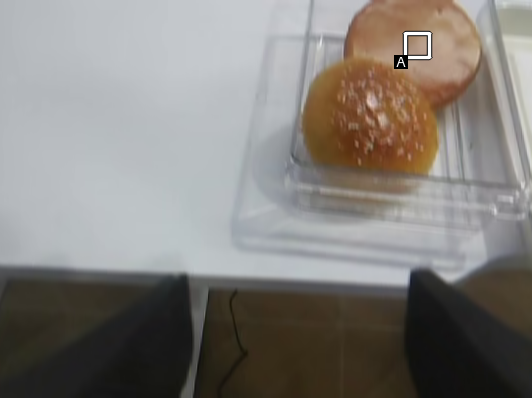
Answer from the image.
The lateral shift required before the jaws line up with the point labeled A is 0.089 m to the right.
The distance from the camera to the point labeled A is 0.342 m.
